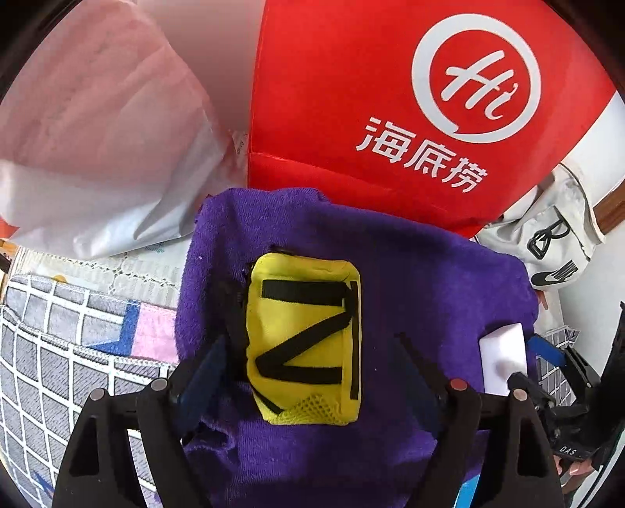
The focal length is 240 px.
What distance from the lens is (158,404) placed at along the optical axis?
0.058 m

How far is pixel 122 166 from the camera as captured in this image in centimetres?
8.2

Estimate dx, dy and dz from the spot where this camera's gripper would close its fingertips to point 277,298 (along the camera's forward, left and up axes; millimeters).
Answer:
(7, 18, 19)

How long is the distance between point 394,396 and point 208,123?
22.2 cm

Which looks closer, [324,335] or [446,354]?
[324,335]

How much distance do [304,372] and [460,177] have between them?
0.162 metres

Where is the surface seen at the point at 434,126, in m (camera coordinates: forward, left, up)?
(0.104, -0.071, 0.082)

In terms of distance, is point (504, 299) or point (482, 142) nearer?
point (482, 142)

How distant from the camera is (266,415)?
0.387 ft

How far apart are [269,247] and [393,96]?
0.112 m

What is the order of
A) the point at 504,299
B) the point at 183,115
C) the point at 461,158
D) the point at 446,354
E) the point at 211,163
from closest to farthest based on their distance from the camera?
the point at 183,115, the point at 461,158, the point at 211,163, the point at 446,354, the point at 504,299

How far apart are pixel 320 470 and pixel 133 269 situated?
18.8 cm

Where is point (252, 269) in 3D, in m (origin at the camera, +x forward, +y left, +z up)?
(0.135, 0.032, 0.001)

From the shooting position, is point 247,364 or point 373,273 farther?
point 373,273

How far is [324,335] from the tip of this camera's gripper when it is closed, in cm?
1.1

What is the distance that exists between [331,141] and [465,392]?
14.2 cm

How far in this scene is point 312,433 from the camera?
125 millimetres

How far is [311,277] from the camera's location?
142 millimetres

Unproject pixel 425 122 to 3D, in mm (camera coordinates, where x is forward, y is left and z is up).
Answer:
(103, -65, 83)

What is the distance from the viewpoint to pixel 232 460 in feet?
0.340

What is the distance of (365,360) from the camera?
0.504 feet

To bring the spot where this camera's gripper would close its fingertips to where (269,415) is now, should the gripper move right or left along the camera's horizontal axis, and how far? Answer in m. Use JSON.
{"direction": "left", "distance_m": 0.022}

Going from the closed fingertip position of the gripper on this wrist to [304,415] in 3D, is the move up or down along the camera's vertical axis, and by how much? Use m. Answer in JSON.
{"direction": "down", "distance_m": 0.043}

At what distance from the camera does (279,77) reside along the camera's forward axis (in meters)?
0.092

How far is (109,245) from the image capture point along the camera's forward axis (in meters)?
0.114

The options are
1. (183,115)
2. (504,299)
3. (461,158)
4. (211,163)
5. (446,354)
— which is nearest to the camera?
(183,115)
